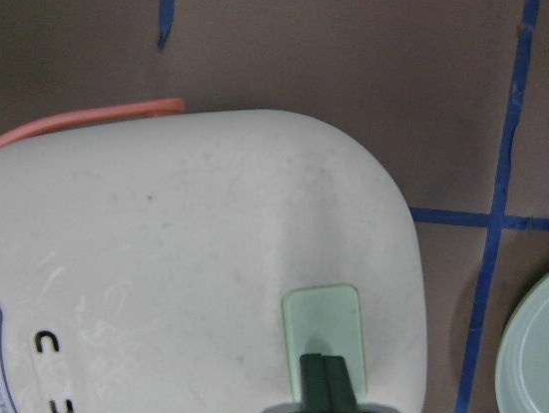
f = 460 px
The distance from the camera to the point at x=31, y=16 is 320 mm.
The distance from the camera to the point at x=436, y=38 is 308 mm.
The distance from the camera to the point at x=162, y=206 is 149 mm.
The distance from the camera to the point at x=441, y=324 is 345 mm.
